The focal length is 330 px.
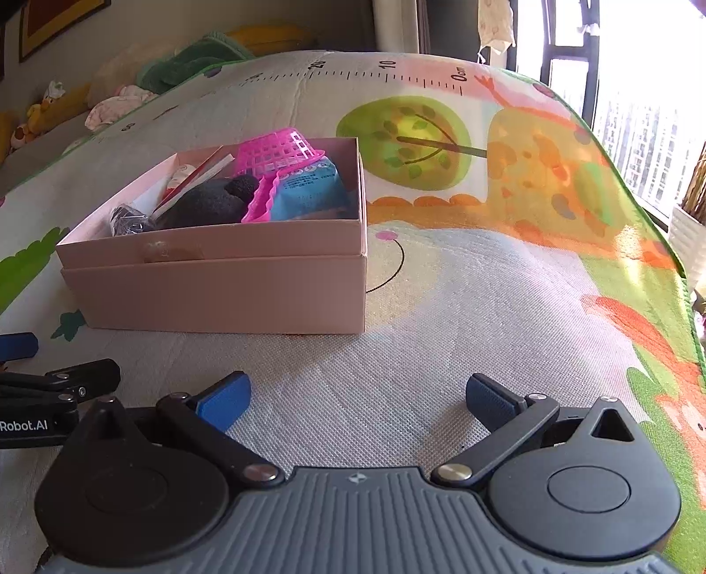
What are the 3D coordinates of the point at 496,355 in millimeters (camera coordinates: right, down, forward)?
(79, 32, 173)

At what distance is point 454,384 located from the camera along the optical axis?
159 millimetres

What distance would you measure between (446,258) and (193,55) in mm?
983

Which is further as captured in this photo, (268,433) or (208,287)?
(208,287)

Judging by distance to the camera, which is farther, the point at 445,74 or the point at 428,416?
the point at 445,74

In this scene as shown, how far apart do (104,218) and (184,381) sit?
12.8 cm

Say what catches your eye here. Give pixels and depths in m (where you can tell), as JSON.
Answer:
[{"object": "bright window", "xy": [640, 110]}, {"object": "colourful play mat", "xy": [486, 287], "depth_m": 0.222}, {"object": "blue packet", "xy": [309, 187], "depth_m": 0.213}]

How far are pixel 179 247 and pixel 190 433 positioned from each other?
0.110m

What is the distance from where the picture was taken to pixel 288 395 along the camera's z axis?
0.508 feet

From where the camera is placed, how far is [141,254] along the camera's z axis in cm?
14.8

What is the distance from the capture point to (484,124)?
360 mm

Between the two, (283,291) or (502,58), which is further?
(502,58)

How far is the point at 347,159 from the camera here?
0.824 feet

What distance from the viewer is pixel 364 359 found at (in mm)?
173

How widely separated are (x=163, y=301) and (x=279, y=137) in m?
0.153

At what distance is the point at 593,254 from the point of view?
1.007 feet

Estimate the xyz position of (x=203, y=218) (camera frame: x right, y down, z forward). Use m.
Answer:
(-0.091, -0.047, 0.174)

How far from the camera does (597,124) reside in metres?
1.721
